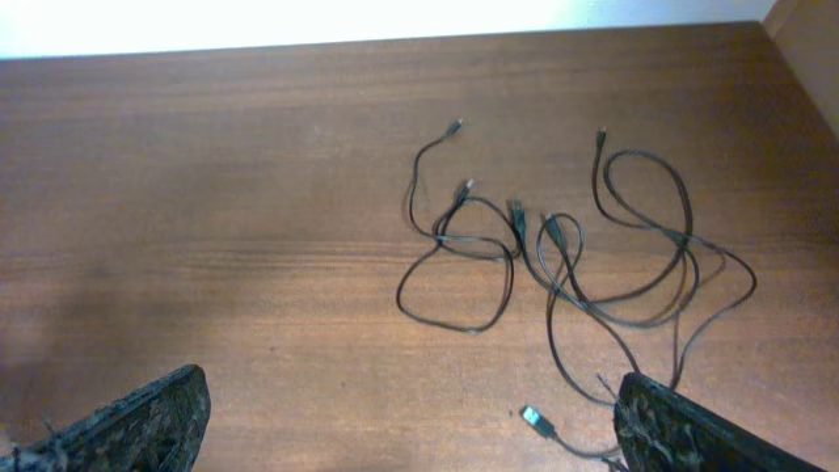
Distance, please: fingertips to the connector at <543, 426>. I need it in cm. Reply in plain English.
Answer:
The connector at <543, 426> is located 37.0 cm from the end effector's fingertips.
